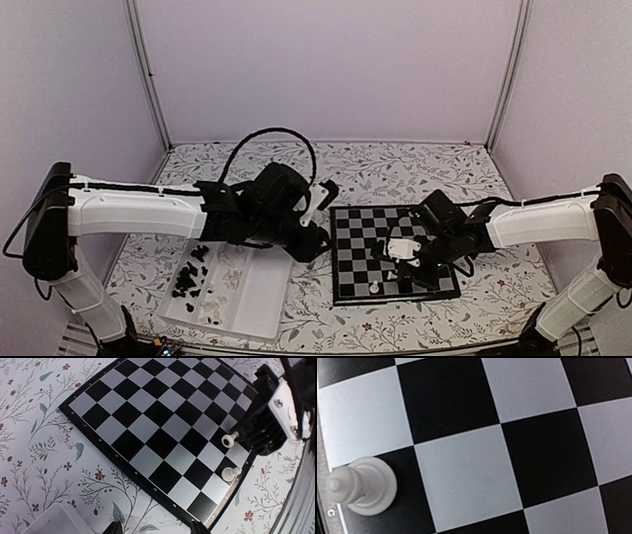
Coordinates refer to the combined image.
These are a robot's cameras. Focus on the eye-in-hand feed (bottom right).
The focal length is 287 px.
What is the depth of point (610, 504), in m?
0.10
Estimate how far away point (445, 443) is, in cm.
9.9
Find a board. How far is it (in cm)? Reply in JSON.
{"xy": [540, 370], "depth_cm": 10.3}
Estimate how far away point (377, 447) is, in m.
0.10
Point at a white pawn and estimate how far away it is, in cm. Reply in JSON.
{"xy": [364, 484], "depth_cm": 7.1}
